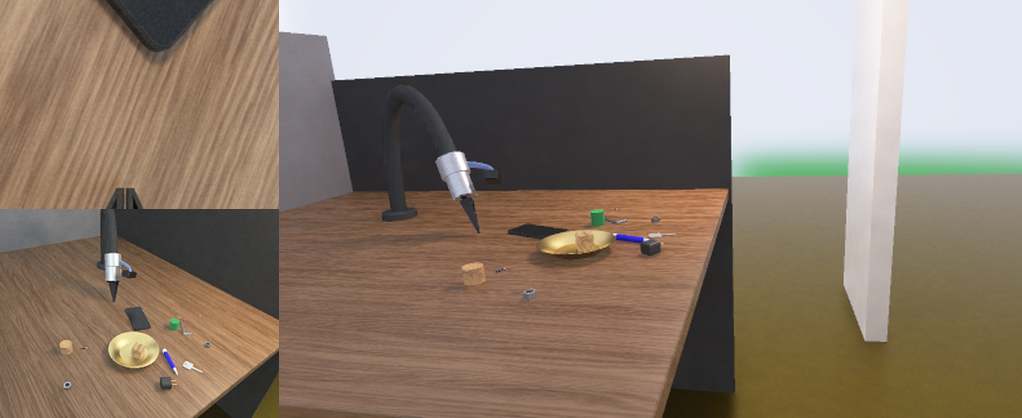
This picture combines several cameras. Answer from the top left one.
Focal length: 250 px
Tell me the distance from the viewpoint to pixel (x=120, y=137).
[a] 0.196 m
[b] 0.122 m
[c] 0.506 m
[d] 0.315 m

b

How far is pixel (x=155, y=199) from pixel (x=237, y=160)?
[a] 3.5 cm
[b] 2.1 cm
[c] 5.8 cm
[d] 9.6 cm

c

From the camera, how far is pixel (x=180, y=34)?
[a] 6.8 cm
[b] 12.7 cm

b

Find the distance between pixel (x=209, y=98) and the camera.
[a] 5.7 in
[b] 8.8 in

a

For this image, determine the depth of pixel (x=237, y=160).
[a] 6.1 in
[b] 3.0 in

a

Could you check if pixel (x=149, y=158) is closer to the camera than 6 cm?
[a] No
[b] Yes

a

